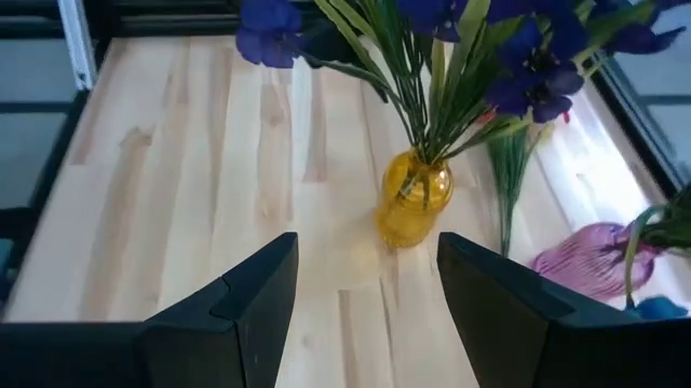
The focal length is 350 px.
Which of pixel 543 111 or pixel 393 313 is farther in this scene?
pixel 393 313

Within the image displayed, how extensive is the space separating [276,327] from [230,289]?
0.061 feet

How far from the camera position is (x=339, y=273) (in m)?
0.364

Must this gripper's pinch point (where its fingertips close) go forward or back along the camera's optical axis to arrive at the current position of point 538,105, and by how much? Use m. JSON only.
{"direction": "forward", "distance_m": 0.037}

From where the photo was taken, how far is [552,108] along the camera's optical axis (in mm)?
145

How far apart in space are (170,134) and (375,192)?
272 millimetres

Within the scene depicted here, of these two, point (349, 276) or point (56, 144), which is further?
point (56, 144)

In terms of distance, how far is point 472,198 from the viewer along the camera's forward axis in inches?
16.31

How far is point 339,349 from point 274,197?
0.585 feet

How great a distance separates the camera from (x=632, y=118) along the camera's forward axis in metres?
0.471

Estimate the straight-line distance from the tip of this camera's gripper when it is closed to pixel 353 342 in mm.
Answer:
254

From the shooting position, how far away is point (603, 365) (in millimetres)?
48

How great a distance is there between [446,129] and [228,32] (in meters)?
0.459

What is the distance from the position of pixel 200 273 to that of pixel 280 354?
305 millimetres

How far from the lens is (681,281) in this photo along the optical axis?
0.370 m

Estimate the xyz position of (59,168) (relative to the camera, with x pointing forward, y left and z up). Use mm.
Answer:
(418, 340, 27)

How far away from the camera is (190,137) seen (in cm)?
44.7

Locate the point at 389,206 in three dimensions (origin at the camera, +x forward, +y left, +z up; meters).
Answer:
(0.336, -0.044, -0.015)

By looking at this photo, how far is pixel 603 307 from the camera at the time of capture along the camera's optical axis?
0.203 ft

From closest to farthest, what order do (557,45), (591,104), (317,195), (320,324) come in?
(557,45) → (320,324) → (317,195) → (591,104)

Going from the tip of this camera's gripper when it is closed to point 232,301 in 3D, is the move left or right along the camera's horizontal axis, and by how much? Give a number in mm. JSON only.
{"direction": "left", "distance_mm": 31}

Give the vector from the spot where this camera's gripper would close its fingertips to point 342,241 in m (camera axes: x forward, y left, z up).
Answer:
(0.273, 0.011, -0.037)

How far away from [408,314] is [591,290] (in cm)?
15.8

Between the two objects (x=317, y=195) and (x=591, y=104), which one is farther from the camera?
(x=591, y=104)

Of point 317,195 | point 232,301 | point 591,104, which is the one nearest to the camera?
point 232,301

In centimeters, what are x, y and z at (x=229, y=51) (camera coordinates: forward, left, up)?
(53.3, 17.3, 21.4)

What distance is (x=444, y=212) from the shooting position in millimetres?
404
